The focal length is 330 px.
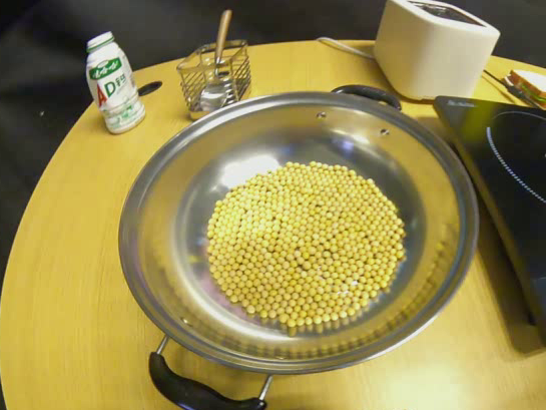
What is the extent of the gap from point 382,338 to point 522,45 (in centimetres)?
106.0

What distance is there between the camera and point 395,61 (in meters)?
0.423

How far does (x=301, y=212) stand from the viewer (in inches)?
12.12

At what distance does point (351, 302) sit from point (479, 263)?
5.41 inches

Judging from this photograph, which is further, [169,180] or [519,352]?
[169,180]

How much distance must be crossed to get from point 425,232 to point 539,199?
12.7cm

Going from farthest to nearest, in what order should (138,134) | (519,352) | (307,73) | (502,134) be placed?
1. (307,73)
2. (138,134)
3. (502,134)
4. (519,352)

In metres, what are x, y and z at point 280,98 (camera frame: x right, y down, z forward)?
(-0.001, -0.126, 0.326)

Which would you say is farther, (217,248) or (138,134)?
(138,134)

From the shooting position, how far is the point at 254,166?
34.7cm

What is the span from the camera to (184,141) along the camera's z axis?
1.035 feet

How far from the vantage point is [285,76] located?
1.720 ft

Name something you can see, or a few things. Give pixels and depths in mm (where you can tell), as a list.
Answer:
- pot (299, 229): 296 mm
- toaster (436, 46): 341 mm
- table (65, 303)

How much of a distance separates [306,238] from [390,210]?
0.279 feet

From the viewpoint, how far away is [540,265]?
0.193m

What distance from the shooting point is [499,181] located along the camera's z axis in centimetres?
25.6

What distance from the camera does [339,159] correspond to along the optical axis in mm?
335

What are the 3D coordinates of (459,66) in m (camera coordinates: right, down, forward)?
(0.225, -0.234, 0.360)
